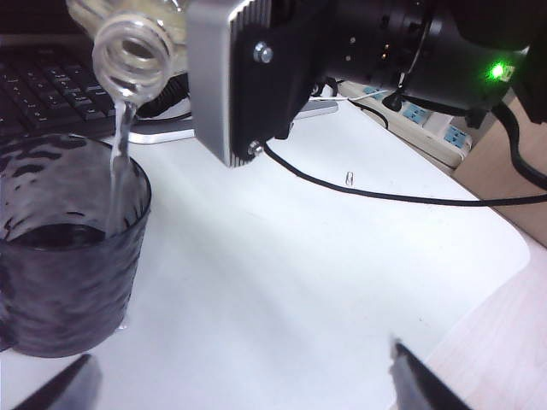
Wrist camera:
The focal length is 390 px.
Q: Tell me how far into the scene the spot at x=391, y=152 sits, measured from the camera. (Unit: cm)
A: About 51.5 cm
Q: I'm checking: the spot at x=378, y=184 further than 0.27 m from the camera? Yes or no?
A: Yes
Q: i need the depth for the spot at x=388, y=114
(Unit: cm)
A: About 68.7 cm
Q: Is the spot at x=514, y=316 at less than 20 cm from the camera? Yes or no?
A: No
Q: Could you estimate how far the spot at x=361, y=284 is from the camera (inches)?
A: About 12.9 in
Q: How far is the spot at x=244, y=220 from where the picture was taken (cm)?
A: About 33.5 cm
